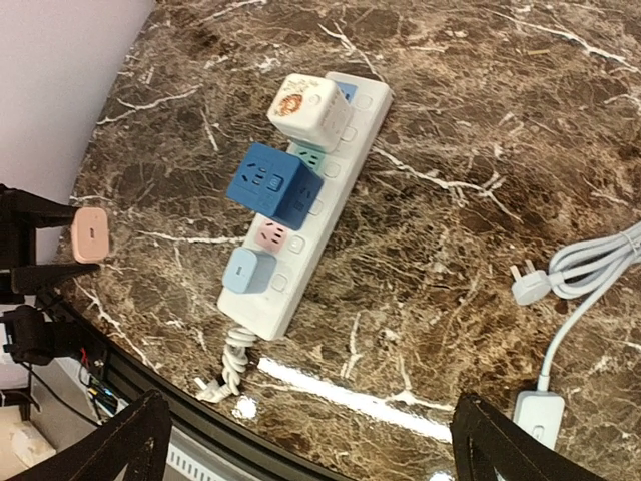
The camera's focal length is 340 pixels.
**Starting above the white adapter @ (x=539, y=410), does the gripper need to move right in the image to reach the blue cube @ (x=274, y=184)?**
no

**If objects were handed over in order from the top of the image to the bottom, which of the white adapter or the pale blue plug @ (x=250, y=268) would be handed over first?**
the pale blue plug

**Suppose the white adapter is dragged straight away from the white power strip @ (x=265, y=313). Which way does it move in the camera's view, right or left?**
right

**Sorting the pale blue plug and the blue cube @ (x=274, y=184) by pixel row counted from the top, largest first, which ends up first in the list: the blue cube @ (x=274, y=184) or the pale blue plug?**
the pale blue plug

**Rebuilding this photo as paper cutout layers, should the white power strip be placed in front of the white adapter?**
no

